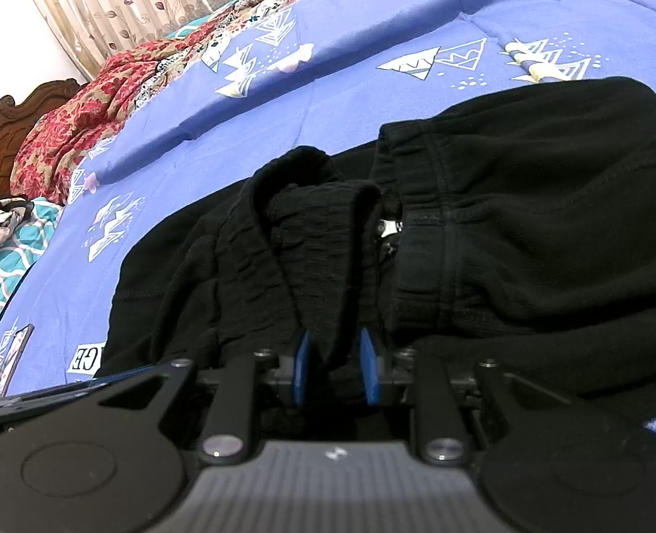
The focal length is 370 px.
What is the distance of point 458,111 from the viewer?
0.609 ft

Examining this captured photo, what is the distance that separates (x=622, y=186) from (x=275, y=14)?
668 millimetres

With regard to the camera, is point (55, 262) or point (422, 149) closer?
point (422, 149)

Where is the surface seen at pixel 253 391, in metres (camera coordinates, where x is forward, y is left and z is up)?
(0.077, 0.016, -0.027)

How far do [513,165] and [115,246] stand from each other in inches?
18.46

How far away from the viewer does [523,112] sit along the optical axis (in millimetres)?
168

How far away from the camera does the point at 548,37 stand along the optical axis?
0.981ft

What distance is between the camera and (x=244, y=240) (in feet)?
0.545

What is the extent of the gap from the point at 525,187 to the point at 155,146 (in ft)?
2.233

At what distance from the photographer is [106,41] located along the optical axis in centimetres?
120.5

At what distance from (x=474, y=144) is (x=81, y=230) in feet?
2.317

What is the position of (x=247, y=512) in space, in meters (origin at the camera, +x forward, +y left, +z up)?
(0.043, 0.011, -0.034)

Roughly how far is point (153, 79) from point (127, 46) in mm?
783

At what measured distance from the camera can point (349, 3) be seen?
49.4cm

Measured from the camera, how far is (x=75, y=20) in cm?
109.3

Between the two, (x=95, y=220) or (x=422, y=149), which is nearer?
(x=422, y=149)

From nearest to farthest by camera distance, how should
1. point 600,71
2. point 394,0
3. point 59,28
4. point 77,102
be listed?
1. point 600,71
2. point 394,0
3. point 77,102
4. point 59,28

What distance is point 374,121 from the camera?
0.336m

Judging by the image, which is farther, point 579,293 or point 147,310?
point 147,310

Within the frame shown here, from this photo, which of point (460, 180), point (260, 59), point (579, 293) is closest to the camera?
point (579, 293)

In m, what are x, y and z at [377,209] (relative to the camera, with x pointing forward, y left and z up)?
(0.157, -0.021, 0.024)

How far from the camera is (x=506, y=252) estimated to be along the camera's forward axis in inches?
5.41

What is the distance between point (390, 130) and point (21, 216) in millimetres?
951
